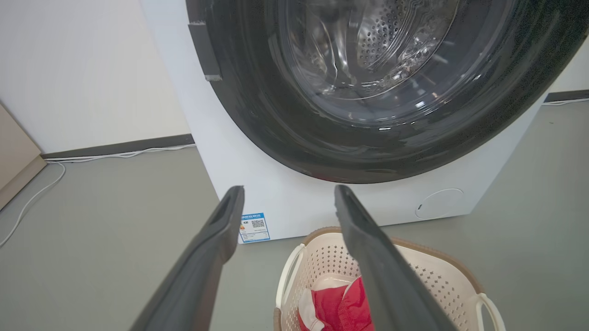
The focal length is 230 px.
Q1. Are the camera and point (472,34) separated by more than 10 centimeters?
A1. Yes.

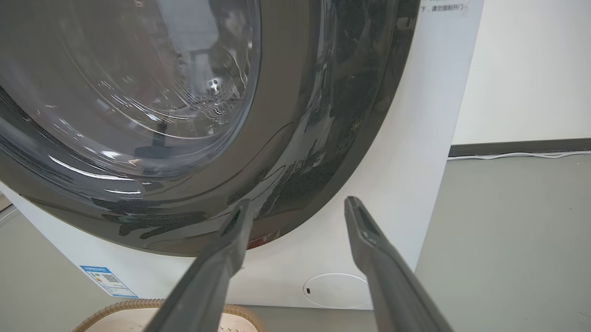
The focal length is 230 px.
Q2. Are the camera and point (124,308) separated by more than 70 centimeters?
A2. No.

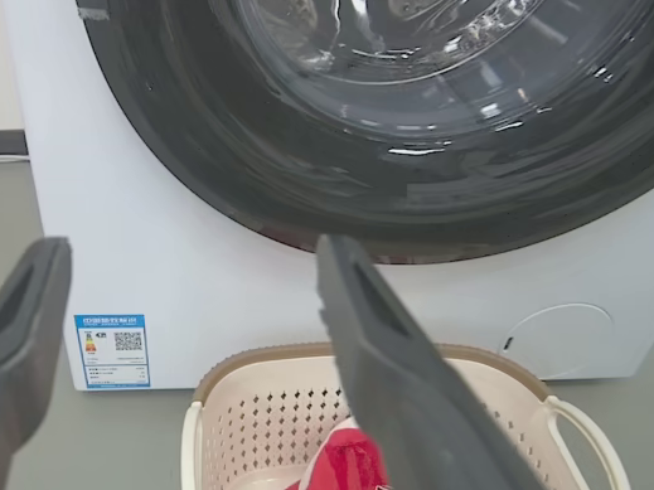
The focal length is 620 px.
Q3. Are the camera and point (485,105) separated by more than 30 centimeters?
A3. Yes.

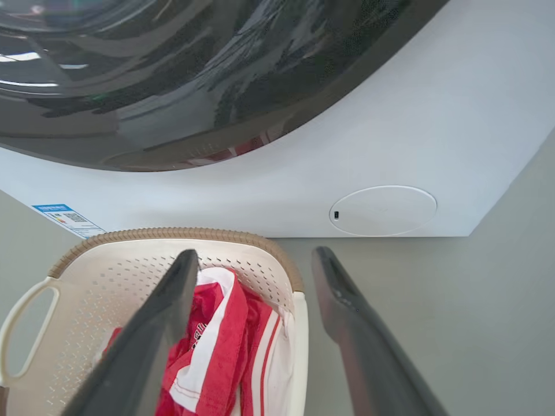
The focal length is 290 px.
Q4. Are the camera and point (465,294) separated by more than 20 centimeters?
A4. Yes.

